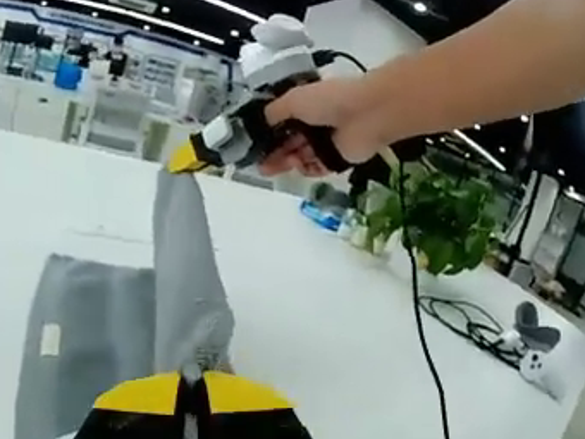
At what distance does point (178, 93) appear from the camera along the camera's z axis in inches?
144.86

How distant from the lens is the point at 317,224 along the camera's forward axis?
110.4 cm

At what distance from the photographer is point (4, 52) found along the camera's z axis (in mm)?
3826

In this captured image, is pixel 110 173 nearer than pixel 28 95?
Yes

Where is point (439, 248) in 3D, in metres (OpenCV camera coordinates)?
(0.339, 0.066, 0.785)

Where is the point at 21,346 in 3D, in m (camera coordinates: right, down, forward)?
(-0.217, 0.111, 0.228)

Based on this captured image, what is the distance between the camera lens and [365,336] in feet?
1.73

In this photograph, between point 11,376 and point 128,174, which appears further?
point 128,174

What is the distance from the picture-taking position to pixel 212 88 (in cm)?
346.0

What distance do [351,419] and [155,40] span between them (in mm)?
6514

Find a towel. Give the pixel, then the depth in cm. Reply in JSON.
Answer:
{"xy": [73, 340], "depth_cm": 27.0}

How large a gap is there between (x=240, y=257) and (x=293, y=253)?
6.46 inches

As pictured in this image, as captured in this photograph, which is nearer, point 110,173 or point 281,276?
point 281,276

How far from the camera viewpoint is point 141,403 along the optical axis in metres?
0.08

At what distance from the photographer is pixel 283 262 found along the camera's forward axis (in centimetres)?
69.3

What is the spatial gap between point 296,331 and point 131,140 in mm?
2448

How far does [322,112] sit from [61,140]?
102.65 inches

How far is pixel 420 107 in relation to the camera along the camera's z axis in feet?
0.85
